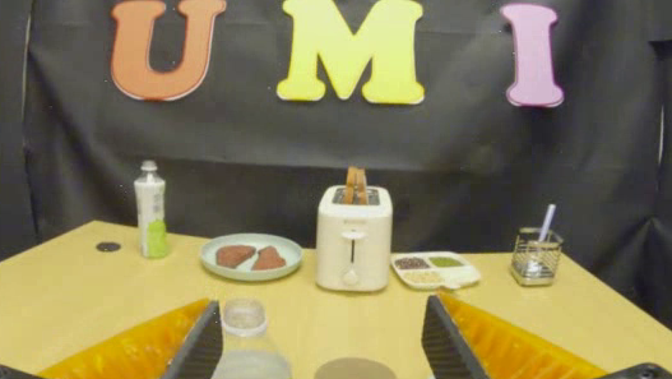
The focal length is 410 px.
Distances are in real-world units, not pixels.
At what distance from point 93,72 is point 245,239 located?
636mm

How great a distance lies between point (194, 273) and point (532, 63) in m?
0.935

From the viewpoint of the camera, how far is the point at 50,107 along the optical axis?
2.921 feet

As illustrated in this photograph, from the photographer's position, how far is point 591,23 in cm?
87.2

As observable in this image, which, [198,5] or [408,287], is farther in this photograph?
[198,5]

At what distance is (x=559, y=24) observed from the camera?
2.856 feet

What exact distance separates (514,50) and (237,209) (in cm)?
81.0

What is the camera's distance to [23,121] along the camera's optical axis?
86.6 centimetres

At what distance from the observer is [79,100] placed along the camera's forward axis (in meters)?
0.889

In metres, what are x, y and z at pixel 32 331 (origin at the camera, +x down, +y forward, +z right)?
(0.230, 0.393, -0.386)

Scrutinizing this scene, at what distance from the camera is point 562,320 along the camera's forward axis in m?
0.547

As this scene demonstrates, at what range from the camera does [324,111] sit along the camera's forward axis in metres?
0.930

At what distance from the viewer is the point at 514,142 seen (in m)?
0.930

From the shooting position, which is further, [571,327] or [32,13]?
[32,13]

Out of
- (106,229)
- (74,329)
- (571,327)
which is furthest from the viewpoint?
(106,229)

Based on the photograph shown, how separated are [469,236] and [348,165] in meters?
0.361

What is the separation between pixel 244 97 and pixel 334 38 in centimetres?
26.9

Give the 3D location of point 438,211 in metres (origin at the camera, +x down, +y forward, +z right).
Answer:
(0.063, 0.957, 0.242)

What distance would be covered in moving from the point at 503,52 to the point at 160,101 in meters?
0.856

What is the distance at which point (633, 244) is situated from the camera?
95.4cm

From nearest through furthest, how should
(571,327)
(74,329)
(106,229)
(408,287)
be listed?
(74,329), (571,327), (408,287), (106,229)

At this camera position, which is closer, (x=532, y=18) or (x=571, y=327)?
(x=571, y=327)

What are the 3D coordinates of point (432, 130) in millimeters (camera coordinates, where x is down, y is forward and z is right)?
(-152, 928, 226)
